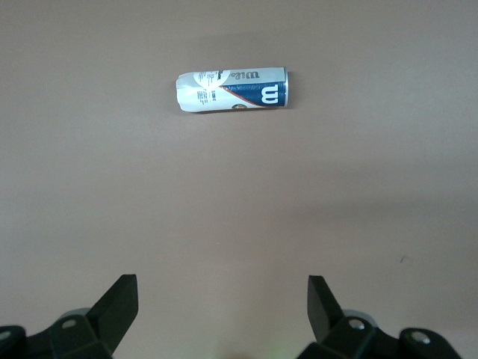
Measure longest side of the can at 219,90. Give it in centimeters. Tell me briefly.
At full length, the can at 219,90 measures close to 20.6 cm.
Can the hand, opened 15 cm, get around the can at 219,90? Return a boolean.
True
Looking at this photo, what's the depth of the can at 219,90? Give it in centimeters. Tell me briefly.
From where the picture was taken, the can at 219,90 is about 53.7 cm away.
